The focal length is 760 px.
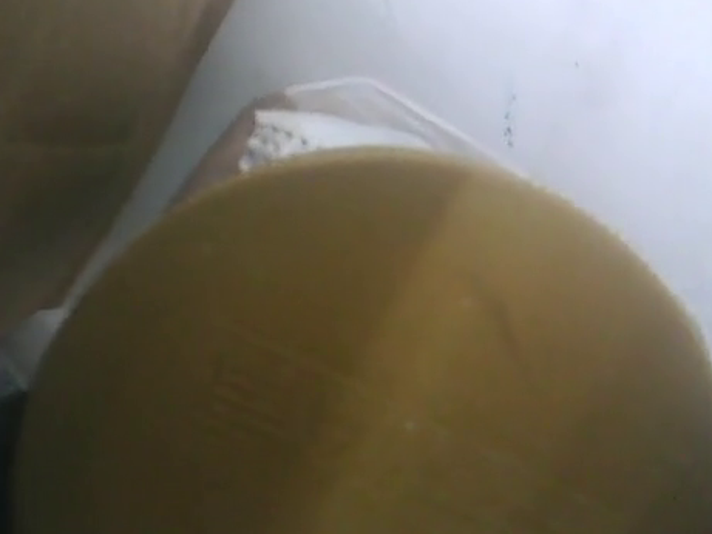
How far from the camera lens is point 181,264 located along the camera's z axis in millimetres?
76

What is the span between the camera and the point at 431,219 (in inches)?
2.96

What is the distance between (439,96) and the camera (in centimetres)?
23.9

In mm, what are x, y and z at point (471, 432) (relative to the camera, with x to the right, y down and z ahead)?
(12, 17, 77)

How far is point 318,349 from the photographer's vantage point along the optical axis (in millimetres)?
76

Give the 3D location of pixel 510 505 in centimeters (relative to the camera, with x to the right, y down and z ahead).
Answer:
(1.6, 2.4, 7.8)

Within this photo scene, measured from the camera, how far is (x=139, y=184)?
0.24 m

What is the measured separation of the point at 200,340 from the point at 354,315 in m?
0.02

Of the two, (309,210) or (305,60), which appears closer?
(309,210)

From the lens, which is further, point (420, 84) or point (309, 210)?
point (420, 84)

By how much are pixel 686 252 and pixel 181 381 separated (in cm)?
20.8

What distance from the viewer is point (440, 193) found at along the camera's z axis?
7.5cm

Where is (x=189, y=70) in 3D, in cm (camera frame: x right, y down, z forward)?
(-4.9, -5.8, 22.4)

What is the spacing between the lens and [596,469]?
0.255ft

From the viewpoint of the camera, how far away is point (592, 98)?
0.24 m

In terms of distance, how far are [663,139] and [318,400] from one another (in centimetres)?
19.8

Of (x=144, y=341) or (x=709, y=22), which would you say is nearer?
(x=144, y=341)

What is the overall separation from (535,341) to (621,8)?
0.19m

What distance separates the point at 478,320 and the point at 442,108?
0.17 m

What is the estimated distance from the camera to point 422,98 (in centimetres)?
23.9
